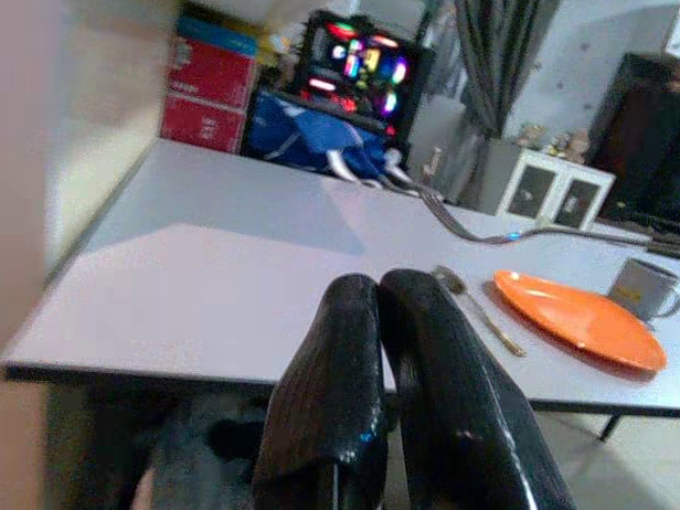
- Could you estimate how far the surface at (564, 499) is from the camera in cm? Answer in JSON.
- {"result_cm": 5.7}
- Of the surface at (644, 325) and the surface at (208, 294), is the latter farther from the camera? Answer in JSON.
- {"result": false}
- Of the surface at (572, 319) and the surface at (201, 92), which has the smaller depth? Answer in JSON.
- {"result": "surface at (572, 319)"}
